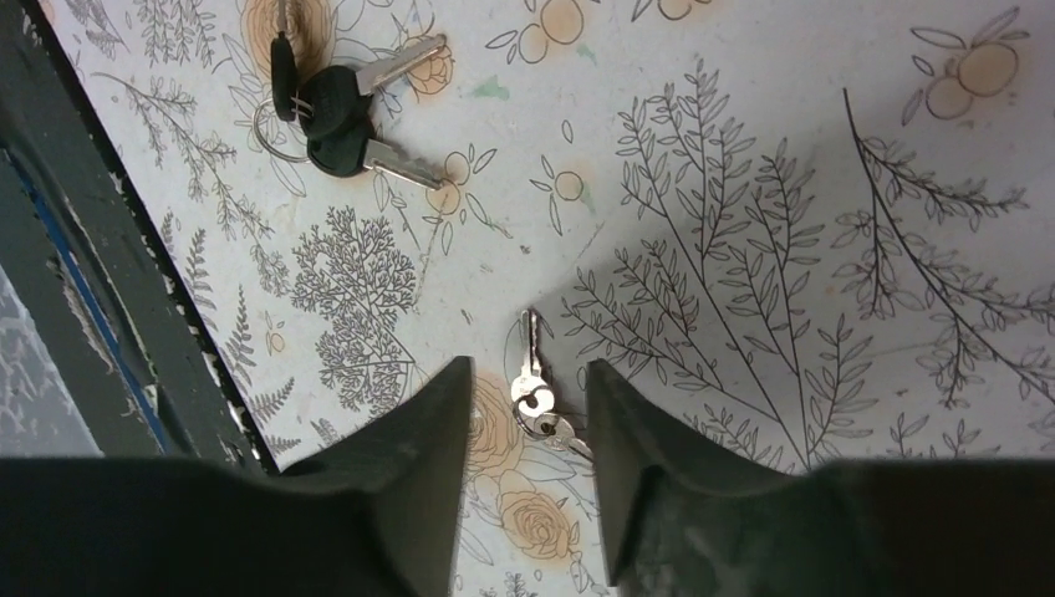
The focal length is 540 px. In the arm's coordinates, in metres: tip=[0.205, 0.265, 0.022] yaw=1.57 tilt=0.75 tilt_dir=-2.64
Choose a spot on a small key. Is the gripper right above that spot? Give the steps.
Small key: pixel (529, 384)
Going straight down, the gripper lands at: (554, 351)
Gap right in the image ≈ -0.008 m
Gap up in the image ≈ -0.011 m
Image right, in the arm's axes = (cos(yaw), sin(yaw)) = (cos(1.57), sin(1.57)) = (0.001, 1.000)
Image up, in the arm's axes = (-sin(yaw), cos(yaw)) = (-1.000, 0.001)
Move = gap right × image right + gap up × image up = -0.008 × (0.001, 1.000) + (-0.011) × (-1.000, 0.001) = (0.011, -0.008) m
Goal = tip + move = (0.205, 0.265) + (0.011, -0.008) = (0.216, 0.257) m
Length of the move = √(0.011² + (-0.008)²) = 0.014 m
Lined up (within 0.02 m)? 0.014 < 0.02, so yes
